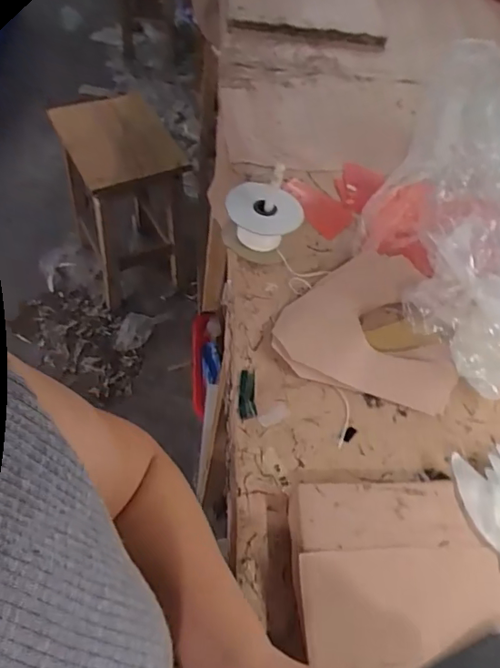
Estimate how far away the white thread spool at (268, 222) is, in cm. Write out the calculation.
Opposite edges: (227, 222), (303, 222)
Actual size ≈ 9.3 cm
Size in the image = 303 − 227 = 76 px
Focal length ≈ 530 px
Depth = focal length × actual size ÷ size in the image = 530 × 9.3 ÷ 76 = 64.9 cm
